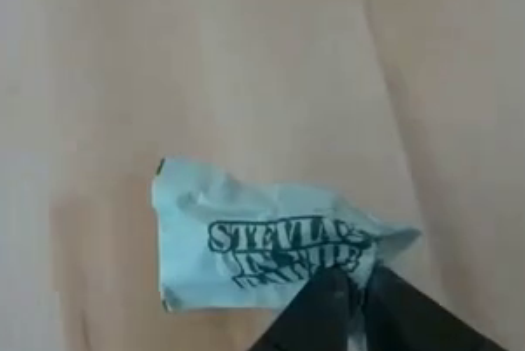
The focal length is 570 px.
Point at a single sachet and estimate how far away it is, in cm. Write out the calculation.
Pixel: (267, 243)
Edges: (157, 236), (411, 227)
Span in pixels = √((411 − 157)² + (236 − 227)²) = 254 px
Physical span ≈ 5.4 cm
Distance = focal length × physical span / span in pixels = 570 × 5.4 / 254 = 12.1 cm
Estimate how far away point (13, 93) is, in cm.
14.2
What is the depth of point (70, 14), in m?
0.146
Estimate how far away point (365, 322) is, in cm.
9.5
